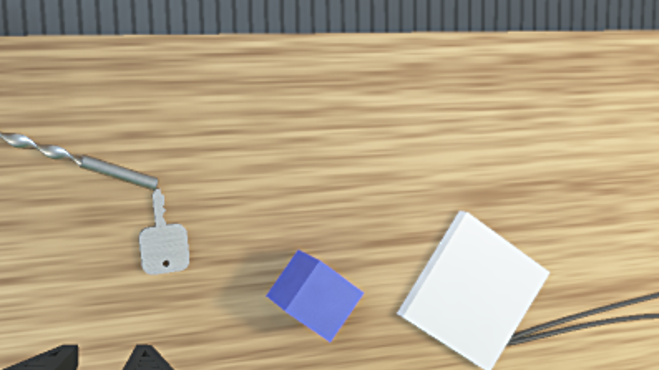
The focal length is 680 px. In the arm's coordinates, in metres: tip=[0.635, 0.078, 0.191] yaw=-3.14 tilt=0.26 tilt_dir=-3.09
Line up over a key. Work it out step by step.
Key: pixel (163, 243)
Spot straight below the gripper: (74, 230)
Gap right in the picture ~ 0.048 m
Gap up in the picture ~ -0.008 m
Picture right, in the arm's axes = (cos(yaw), sin(yaw)) = (cos(-3.14), sin(-3.14)) = (-1.000, -0.002)
Picture up, in the arm's axes = (-sin(yaw), cos(yaw)) = (0.002, -1.000)
Move = gap right * picture right + gap up * picture up = 0.048 * (-1.000, -0.002) + (-0.008) * (0.002, -1.000) = (-0.048, 0.008) m
Target = tip + move = (0.635, 0.078) + (-0.048, 0.008) = (0.587, 0.086) m
Distance to move = sqrt((-0.048)**2 + 0.008**2) = 0.049 m
Lined up before the move (within 0.02 m)? 0.049 >= 0.02, so no
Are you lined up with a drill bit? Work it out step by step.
Drill bit: pixel (80, 160)
Spot straight below the gripper: (74, 230)
Gap right in the picture ~ 0.003 m
Gap up in the picture ~ 0.039 m
Picture right, in the arm's axes = (cos(yaw), sin(yaw)) = (cos(-3.14), sin(-3.14)) = (-1.000, -0.002)
Picture up, in the arm's axes = (-sin(yaw), cos(yaw)) = (0.002, -1.000)
Move = gap right * picture right + gap up * picture up = 0.003 * (-1.000, -0.002) + 0.039 * (0.002, -1.000) = (-0.003, -0.039) m
Target = tip + move = (0.635, 0.078) + (-0.003, -0.039) = (0.632, 0.039) m
Distance to move = sqrt((-0.003)**2 + (-0.039)**2) = 0.039 m
Lined up (within 0.02 m)? 0.039 >= 0.02, so no
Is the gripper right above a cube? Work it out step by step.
Cube: pixel (314, 294)
Spot straight below the gripper: (74, 230)
Gap right in the picture ~ 0.127 m
Gap up in the picture ~ -0.034 m
Picture right, in the arm's axes = (cos(yaw), sin(yaw)) = (cos(-3.14), sin(-3.14)) = (-1.000, -0.002)
Picture up, in the arm's axes = (-sin(yaw), cos(yaw)) = (0.002, -1.000)
Move = gap right * picture right + gap up * picture up = 0.127 * (-1.000, -0.002) + (-0.034) * (0.002, -1.000) = (-0.127, 0.034) m
Target = tip + move = (0.635, 0.078) + (-0.127, 0.034) = (0.508, 0.112) m
Distance to move = sqrt((-0.127)**2 + 0.034**2) = 0.131 m
Lined up (within 0.02 m)? 0.131 >= 0.02, so no
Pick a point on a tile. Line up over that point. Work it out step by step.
Tile: pixel (473, 291)
Spot straight below the gripper: (74, 230)
Gap right in the picture ~ 0.247 m
Gap up in the picture ~ -0.044 m
Picture right, in the arm's axes = (cos(yaw), sin(yaw)) = (cos(-3.14), sin(-3.14)) = (-1.000, -0.002)
Picture up, in the arm's axes = (-sin(yaw), cos(yaw)) = (0.002, -1.000)
Move = gap right * picture right + gap up * picture up = 0.247 * (-1.000, -0.002) + (-0.044) * (0.002, -1.000) = (-0.247, 0.044) m
Target = tip + move = (0.635, 0.078) + (-0.247, 0.044) = (0.388, 0.122) m
Distance to move = sqrt((-0.247)**2 + 0.044**2) = 0.251 m
Lined up before the move (within 0.02 m)? 0.251 >= 0.02, so no
